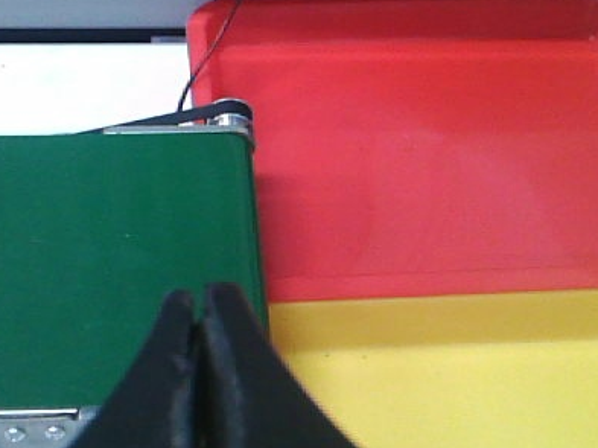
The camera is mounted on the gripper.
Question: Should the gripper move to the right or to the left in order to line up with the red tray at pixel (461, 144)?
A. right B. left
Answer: A.

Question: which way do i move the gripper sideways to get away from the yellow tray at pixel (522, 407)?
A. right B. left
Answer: B.

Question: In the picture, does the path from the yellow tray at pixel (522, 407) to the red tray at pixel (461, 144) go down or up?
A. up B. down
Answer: A.

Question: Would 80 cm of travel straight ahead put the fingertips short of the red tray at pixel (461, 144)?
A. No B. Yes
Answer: A.

